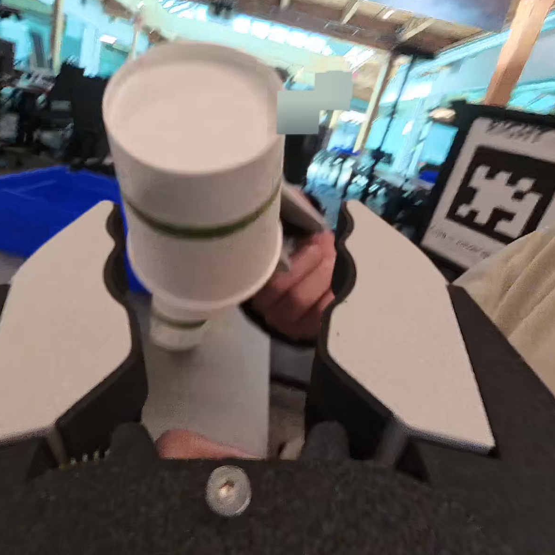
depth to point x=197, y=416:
0.374 m
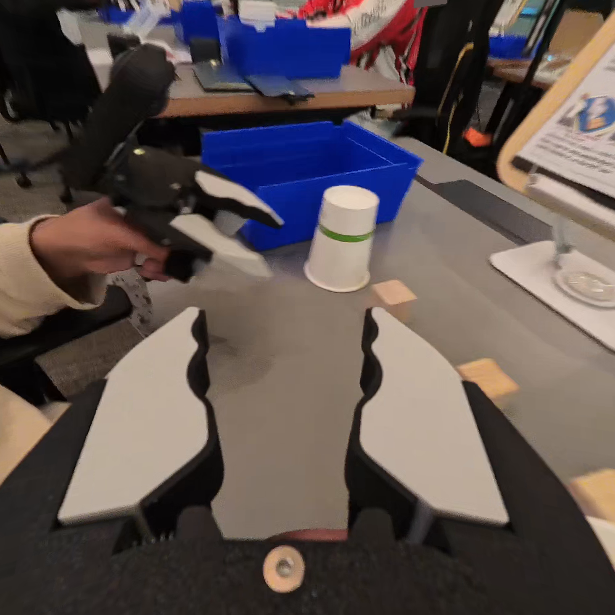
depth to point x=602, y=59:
0.430 m
